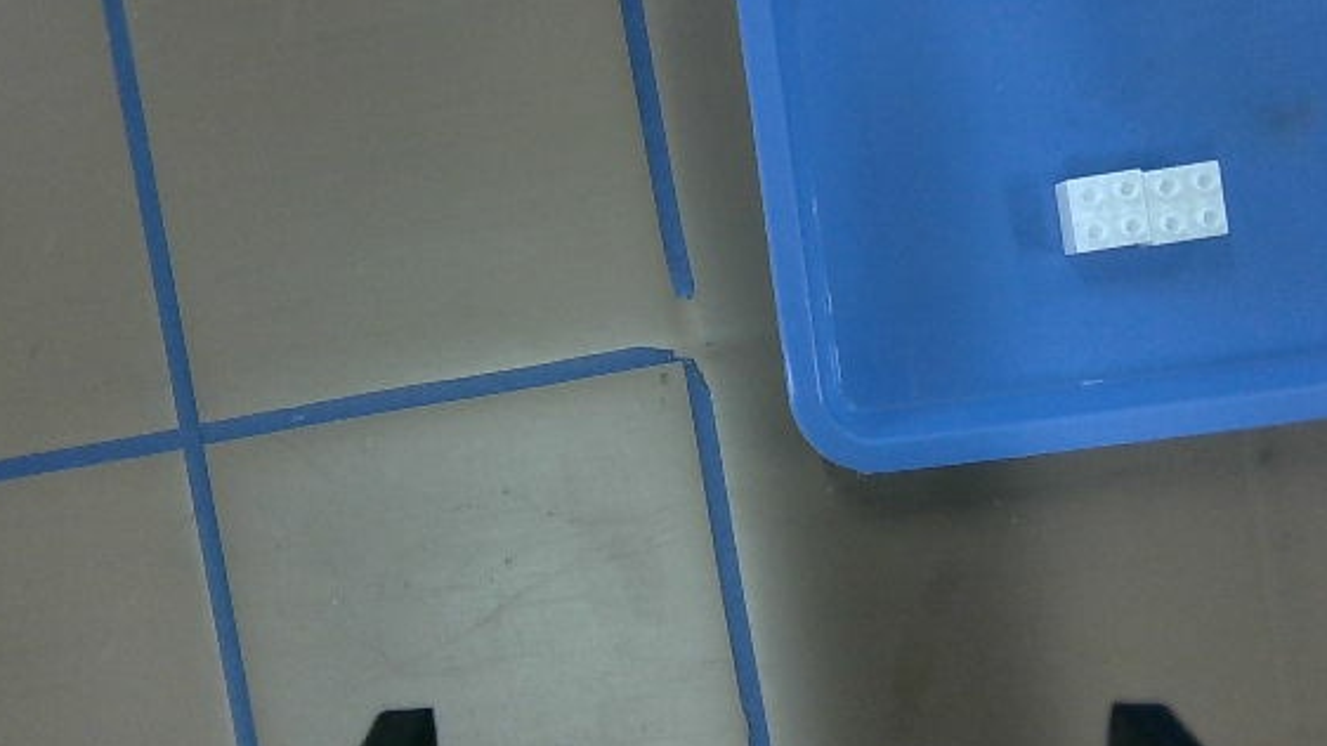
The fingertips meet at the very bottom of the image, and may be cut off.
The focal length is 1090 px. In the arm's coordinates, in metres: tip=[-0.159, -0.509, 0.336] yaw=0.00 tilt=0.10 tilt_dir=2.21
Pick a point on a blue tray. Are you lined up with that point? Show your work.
Blue tray: at (999, 12)
Going straight down, the gripper lands at: (766, 430)
Offset right in the picture ≈ 0.107 m
Offset up in the picture ≈ 0.188 m
Picture right, in the arm's axes = (cos(yaw), sin(yaw)) = (cos(0.00), sin(0.00)) = (1.000, 0.000)
Picture up, in the arm's axes = (-sin(yaw), cos(yaw)) = (0.000, 1.000)
Move = offset right × picture right + offset up × picture up = 0.107 × (1.000, 0.000) + 0.188 × (0.000, 1.000) = (0.107, 0.188) m
New position = tip + move = (-0.159, -0.509) + (0.107, 0.188) = (-0.052, -0.321) m
Distance to move = √(0.107² + 0.188²) = 0.216 m
Lined up (within 0.02 m)? 0.216 ≥ 0.02, so no
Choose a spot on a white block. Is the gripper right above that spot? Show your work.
White block: at (1188, 208)
Going straight down, the gripper lands at: (766, 430)
Offset right in the picture ≈ 0.182 m
Offset up in the picture ≈ 0.097 m
Picture right, in the arm's axes = (cos(yaw), sin(yaw)) = (cos(0.00), sin(0.00)) = (1.000, 0.000)
Picture up, in the arm's axes = (-sin(yaw), cos(yaw)) = (0.000, 1.000)
Move = offset right × picture right + offset up × picture up = 0.182 × (1.000, 0.000) + 0.097 × (0.000, 1.000) = (0.182, 0.097) m
New position = tip + move = (-0.159, -0.509) + (0.182, 0.097) = (0.023, -0.412) m
Distance to move = √(0.182² + 0.097²) = 0.206 m
Lined up (within 0.02 m)? 0.206 ≥ 0.02, so no
